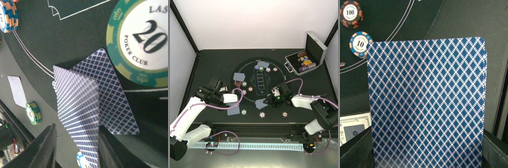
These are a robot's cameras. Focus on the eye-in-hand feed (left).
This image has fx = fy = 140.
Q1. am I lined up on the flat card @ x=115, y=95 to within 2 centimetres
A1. No.

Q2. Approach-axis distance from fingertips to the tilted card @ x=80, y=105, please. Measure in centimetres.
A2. 1.7 centimetres.

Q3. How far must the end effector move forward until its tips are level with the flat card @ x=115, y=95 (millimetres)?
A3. 12 millimetres.

